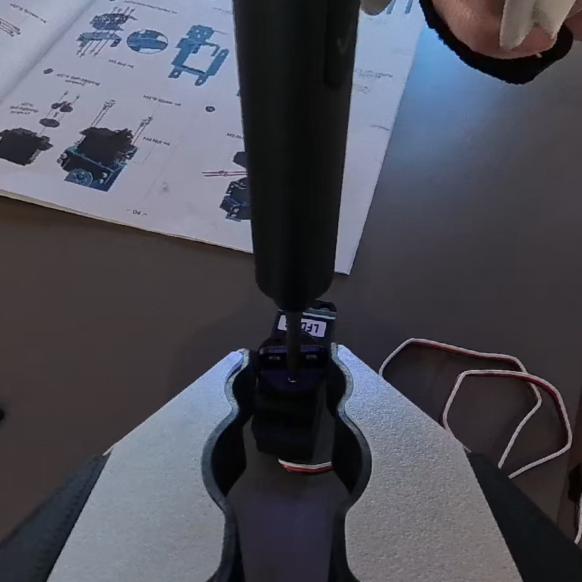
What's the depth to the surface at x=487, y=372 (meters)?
0.200 m.
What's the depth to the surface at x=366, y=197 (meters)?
0.267 m.
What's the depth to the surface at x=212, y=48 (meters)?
0.347 m.
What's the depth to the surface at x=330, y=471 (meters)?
0.173 m.
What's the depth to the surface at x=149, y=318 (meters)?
0.217 m.
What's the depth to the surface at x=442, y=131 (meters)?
0.302 m.
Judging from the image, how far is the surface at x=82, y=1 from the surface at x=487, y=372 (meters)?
0.347 m.
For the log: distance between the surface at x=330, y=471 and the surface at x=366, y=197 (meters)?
0.145 m.
